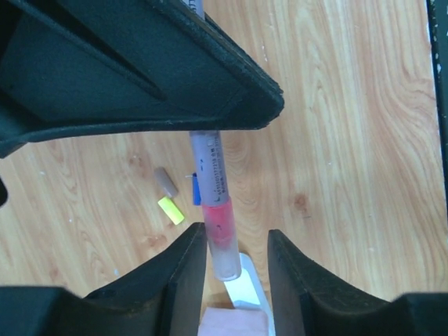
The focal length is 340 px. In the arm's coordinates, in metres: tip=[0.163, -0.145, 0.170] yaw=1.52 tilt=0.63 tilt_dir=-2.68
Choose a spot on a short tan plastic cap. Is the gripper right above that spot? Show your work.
Short tan plastic cap: pixel (165, 182)
Spot straight below the gripper: (236, 233)
Offset right in the image ≈ -0.133 m
Offset up in the image ≈ -0.037 m, ignoring height (the point only appears above the landing spot because of the viewpoint)
Image right, in the arm's axes = (cos(yaw), sin(yaw)) = (cos(1.52), sin(1.52)) = (0.051, 0.999)
Image up, in the arm's axes = (-sin(yaw), cos(yaw)) = (-0.999, 0.051)
Move = offset right × image right + offset up × image up = -0.133 × (0.051, 0.999) + (-0.037) × (-0.999, 0.051) = (0.030, -0.135) m
Target = tip + move = (0.163, -0.145) + (0.030, -0.135) = (0.193, -0.280) m
Distance to move = √(0.030² + (-0.135)²) = 0.138 m
Lined up (within 0.02 m)? 0.138 ≥ 0.02, so no
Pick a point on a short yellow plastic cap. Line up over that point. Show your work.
Short yellow plastic cap: pixel (171, 210)
Spot straight below the gripper: (236, 233)
Offset right in the image ≈ -0.127 m
Offset up in the image ≈ -0.066 m, ignoring height (the point only appears above the landing spot because of the viewpoint)
Image right, in the arm's axes = (cos(yaw), sin(yaw)) = (cos(1.52), sin(1.52)) = (0.051, 0.999)
Image up, in the arm's axes = (-sin(yaw), cos(yaw)) = (-0.999, 0.051)
Move = offset right × image right + offset up × image up = -0.127 × (0.051, 0.999) + (-0.066) × (-0.999, 0.051) = (0.059, -0.130) m
Target = tip + move = (0.163, -0.145) + (0.059, -0.130) = (0.222, -0.275) m
Distance to move = √(0.059² + (-0.130)²) = 0.143 m
Already lined up (within 0.02 m)? 0.143 ≥ 0.02, so no
